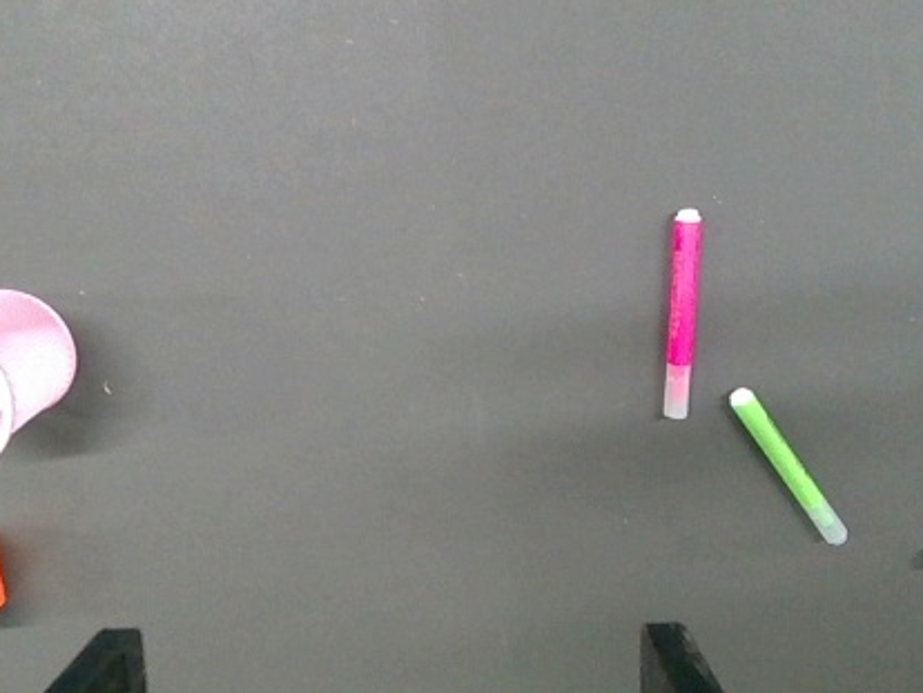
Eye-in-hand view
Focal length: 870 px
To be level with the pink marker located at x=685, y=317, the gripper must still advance 37.3 centimeters.
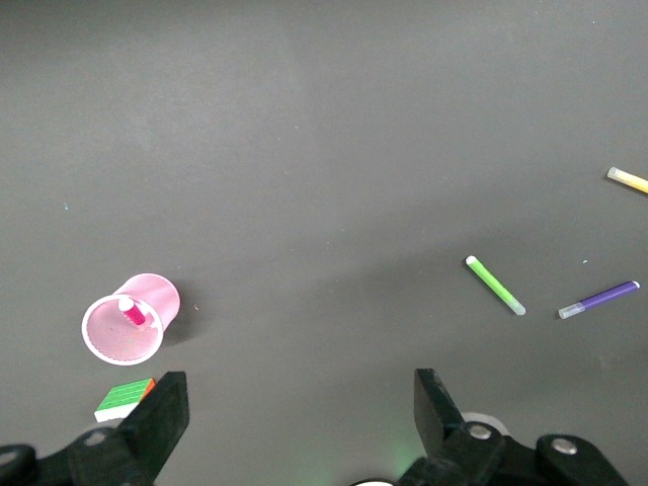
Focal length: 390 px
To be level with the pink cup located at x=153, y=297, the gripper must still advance 31.9 centimeters.
